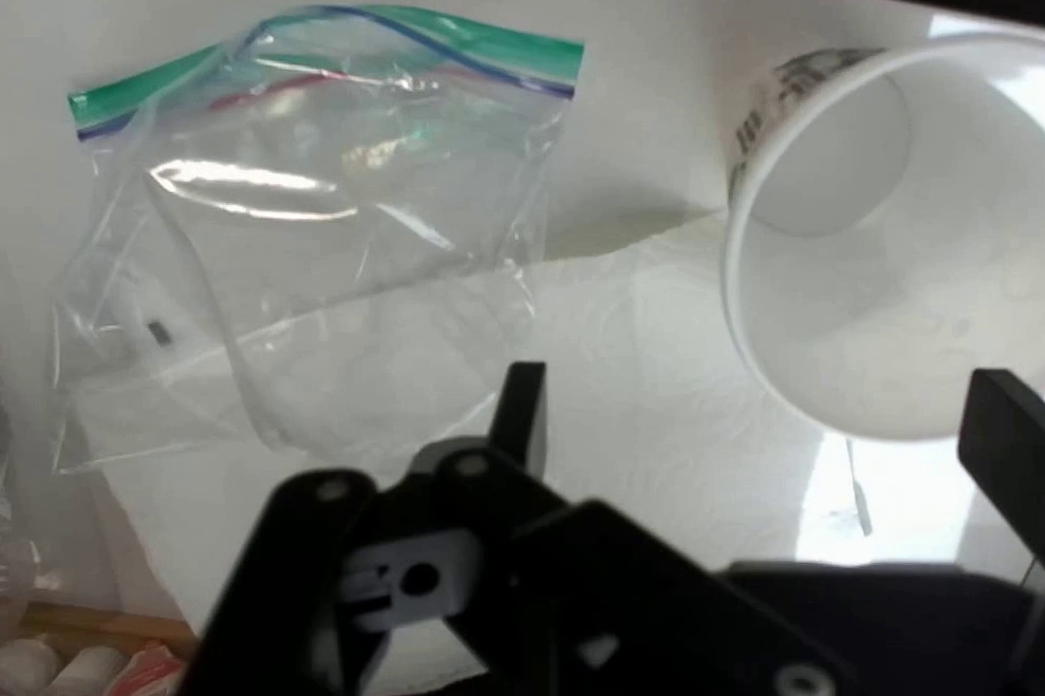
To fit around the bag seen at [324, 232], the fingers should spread 154 millimetres.
